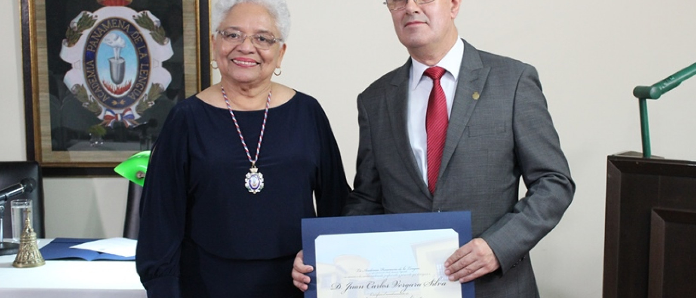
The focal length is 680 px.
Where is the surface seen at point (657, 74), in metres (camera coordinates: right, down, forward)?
(1.53, -0.37, 3.37)

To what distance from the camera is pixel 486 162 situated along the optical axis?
62.3 inches

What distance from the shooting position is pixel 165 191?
164 cm

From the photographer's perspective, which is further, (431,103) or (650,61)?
(650,61)

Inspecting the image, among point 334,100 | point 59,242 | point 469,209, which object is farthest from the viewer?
point 334,100

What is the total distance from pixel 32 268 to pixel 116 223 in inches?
51.7

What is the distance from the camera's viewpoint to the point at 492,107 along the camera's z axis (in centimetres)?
160

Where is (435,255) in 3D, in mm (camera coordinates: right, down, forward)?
(191, 231, 1484)

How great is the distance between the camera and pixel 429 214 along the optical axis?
4.87 feet

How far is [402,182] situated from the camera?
5.42 ft

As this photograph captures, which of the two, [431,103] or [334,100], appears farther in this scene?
[334,100]

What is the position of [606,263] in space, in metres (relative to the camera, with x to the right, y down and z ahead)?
(0.57, 0.25, 1.51)

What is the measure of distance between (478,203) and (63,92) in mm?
2875

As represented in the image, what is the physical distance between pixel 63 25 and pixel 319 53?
1395 millimetres

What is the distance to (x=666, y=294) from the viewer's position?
144cm

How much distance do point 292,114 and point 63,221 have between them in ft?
8.56

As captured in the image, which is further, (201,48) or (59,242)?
(201,48)

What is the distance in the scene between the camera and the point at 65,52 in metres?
3.70

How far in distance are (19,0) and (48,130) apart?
0.72 meters

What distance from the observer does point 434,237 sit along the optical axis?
4.86ft

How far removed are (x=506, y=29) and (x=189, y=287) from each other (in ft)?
7.67

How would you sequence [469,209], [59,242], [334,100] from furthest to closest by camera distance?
[334,100], [59,242], [469,209]

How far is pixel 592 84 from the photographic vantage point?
342cm
